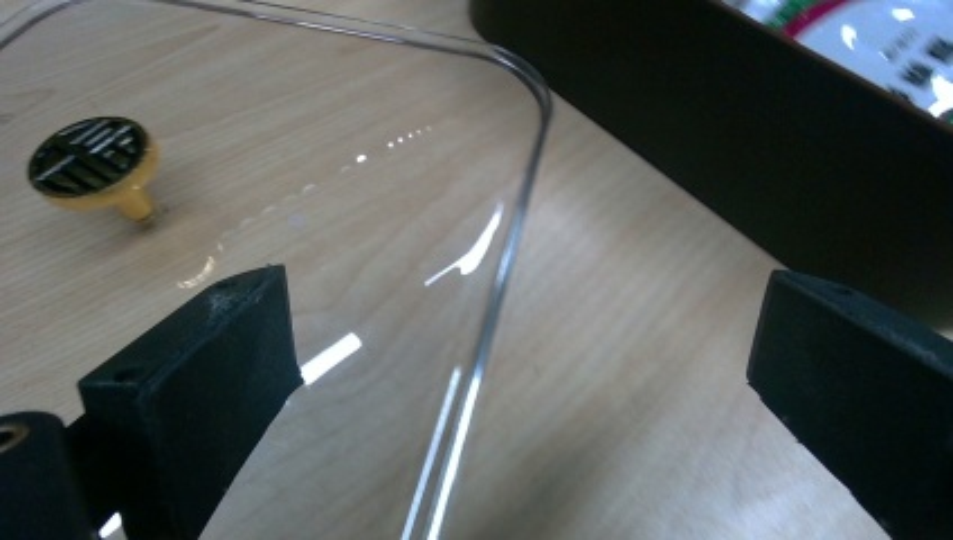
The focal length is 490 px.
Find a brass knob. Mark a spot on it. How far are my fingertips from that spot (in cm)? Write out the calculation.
Where the fingertips would meet: at (518, 302), depth ≈ 11.4 cm
Brass knob: at (93, 163), depth ≈ 14.0 cm
Ahead = object depth - fingertip depth = 14.0 - 11.4 = 2.6 cm
Right of the fingertips ≈ -12.1 cm
Down from the fingertips ≈ -3.9 cm
Distance = √(ahead² + right² + down²) = √(2.6² + (-12.1)² + (-3.9)²) = 13.0 cm
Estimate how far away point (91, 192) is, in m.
0.135
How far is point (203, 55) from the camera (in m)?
0.218
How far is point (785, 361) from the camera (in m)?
0.082
